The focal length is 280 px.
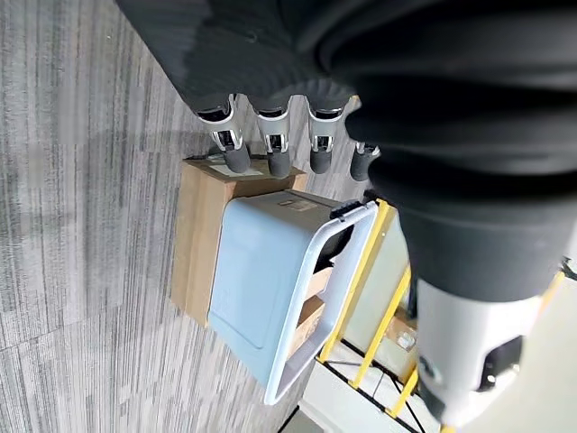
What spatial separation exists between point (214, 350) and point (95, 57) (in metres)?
0.992

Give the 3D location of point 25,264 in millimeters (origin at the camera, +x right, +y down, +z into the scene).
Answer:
(-446, 53, 468)

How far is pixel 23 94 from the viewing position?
0.378 meters

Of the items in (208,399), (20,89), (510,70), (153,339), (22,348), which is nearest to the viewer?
(510,70)

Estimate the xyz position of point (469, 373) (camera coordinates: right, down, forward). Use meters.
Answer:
(0.040, 0.032, 0.065)

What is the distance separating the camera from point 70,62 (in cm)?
40.7

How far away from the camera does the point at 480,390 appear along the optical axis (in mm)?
65

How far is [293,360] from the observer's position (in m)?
0.766

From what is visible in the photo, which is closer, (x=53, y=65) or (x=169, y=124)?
(x=53, y=65)

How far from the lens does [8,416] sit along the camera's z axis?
53.5cm

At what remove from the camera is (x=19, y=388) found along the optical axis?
0.538m

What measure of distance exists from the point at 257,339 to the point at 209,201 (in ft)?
1.060

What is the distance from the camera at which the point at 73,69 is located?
0.413 metres

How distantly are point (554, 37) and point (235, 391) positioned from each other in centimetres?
165.4

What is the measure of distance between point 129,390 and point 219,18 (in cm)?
99.9

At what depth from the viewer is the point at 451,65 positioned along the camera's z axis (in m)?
0.046

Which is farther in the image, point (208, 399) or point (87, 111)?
point (208, 399)

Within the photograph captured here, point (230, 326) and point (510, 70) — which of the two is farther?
point (230, 326)

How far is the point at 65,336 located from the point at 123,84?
0.510 m

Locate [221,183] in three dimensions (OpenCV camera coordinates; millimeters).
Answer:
(-152, -102, 584)

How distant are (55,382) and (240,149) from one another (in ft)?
2.451

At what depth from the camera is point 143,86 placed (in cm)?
50.6

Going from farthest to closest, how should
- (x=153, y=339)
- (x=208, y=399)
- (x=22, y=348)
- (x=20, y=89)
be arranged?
(x=208, y=399), (x=153, y=339), (x=22, y=348), (x=20, y=89)
